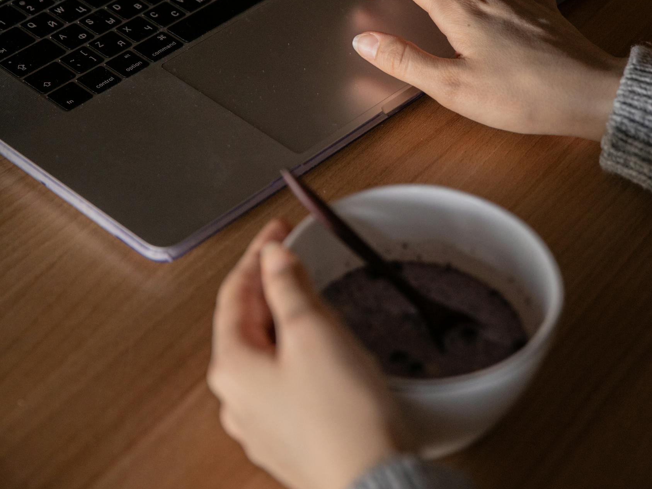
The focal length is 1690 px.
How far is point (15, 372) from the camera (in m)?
0.77
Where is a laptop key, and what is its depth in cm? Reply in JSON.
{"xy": [238, 0], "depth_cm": 94.3}
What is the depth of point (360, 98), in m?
0.88
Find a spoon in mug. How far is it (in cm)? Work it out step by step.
Position in the image: (382, 266)
Opposite edges: (281, 172), (475, 330)
Size in the image = sqrt((475 - 281)**2 + (330 - 172)**2) = 250 px
True size ~ 10.7 cm
Depth = focal length * true size / size in the image = 1690 * 10.7 / 250 = 72.3 cm
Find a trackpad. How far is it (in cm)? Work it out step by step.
Position in the image: (307, 55)
Opposite edges: (207, 95), (421, 11)
Size in the image = sqrt((421 - 207)**2 + (95 - 11)**2) = 230 px
True size ~ 12.3 cm
Depth = focal length * true size / size in the image = 1690 * 12.3 / 230 = 90.4 cm
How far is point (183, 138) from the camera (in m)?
0.85
